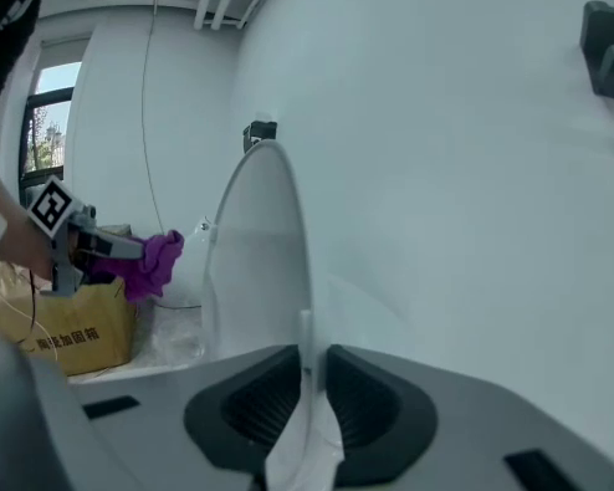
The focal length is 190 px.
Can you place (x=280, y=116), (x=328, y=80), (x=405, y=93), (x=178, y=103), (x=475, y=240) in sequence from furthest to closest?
1. (x=178, y=103)
2. (x=280, y=116)
3. (x=328, y=80)
4. (x=405, y=93)
5. (x=475, y=240)

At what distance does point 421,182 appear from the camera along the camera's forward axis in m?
0.310

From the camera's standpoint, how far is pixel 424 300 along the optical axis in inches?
12.54

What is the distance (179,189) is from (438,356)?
1968mm

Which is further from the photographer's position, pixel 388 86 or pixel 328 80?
pixel 328 80

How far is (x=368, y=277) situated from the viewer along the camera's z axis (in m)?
0.431

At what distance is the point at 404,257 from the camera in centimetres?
35.3

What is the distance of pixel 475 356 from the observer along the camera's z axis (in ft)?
0.754

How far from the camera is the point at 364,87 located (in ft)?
1.249

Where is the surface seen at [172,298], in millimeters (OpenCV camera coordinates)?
(-925, 356, 1097)

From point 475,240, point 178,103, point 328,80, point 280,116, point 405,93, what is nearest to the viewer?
point 475,240

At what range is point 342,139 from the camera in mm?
464

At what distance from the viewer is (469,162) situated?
23.6cm

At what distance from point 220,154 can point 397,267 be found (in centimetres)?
180.1

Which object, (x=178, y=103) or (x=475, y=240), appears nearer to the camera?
(x=475, y=240)

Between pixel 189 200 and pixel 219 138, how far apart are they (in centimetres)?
63.7

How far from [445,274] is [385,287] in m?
0.134

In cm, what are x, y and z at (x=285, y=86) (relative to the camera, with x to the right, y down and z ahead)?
(-9.8, -69.9, 68.7)

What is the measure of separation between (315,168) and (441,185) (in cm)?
38.6

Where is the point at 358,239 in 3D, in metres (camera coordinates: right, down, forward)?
(0.127, -0.016, 0.452)

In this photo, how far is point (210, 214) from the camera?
165.6cm

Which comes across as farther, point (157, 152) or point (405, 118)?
point (157, 152)

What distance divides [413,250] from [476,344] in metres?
0.212
